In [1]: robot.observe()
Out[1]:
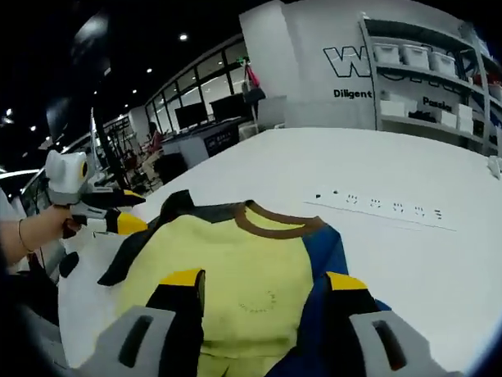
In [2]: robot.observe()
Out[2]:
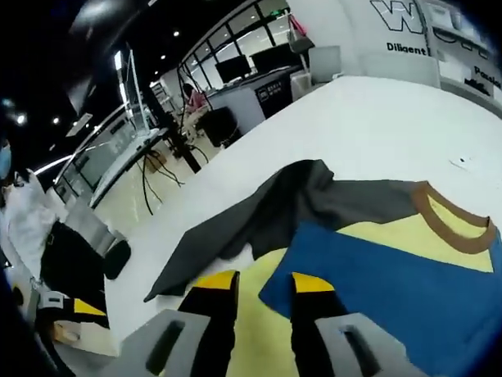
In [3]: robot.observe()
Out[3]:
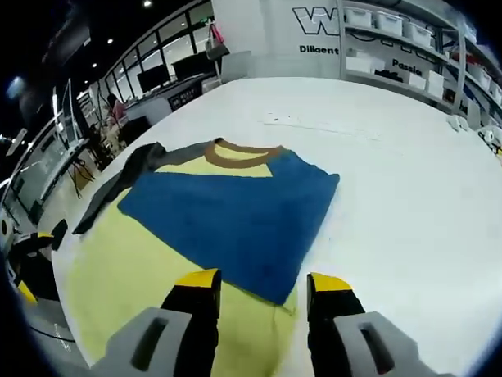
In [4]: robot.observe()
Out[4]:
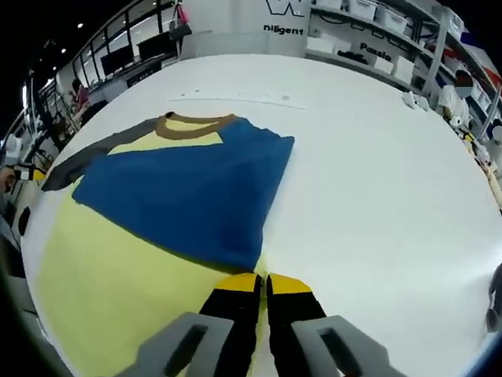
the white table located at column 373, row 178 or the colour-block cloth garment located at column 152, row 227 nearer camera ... colour-block cloth garment
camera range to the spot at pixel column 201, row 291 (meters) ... 0.111
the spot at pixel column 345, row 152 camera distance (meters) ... 0.199
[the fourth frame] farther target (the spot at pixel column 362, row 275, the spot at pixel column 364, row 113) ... spot at pixel column 364, row 113
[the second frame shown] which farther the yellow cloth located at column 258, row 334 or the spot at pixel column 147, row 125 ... spot at pixel column 147, row 125
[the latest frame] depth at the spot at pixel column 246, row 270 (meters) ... 0.118
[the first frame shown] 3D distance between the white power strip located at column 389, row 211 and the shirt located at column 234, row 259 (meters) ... 0.243
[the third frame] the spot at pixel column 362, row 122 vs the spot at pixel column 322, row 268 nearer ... spot at pixel column 322, row 268
